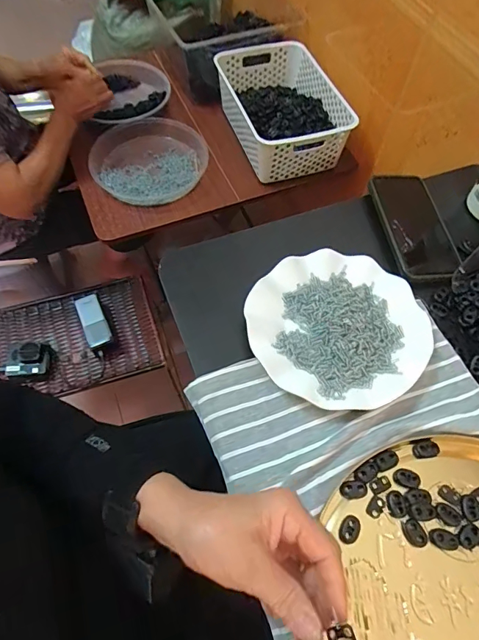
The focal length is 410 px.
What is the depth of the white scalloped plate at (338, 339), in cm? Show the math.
Edge pixels: (246, 329), (432, 329)
True size ≈ 19.5 cm
Size in pixels = 432 - 246 = 186 px
Distance = focal length × true size / size in pixels = 410 × 19.5 / 186 = 43.0 cm
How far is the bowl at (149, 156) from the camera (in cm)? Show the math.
Edge pixels: (87, 161), (208, 161)
True size ≈ 24.8 cm
Size in pixels = 208 - 87 = 121 px
Distance = focal length × true size / size in pixels = 410 × 24.8 / 121 = 84.0 cm
